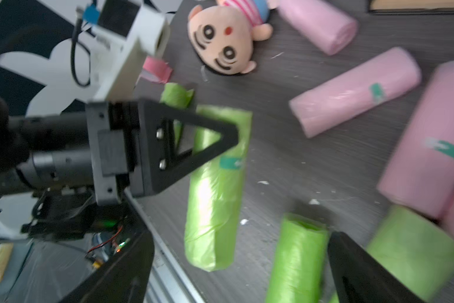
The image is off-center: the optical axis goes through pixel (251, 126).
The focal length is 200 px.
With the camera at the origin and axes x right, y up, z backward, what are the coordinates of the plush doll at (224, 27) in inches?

-1.3, 6.1, -12.9

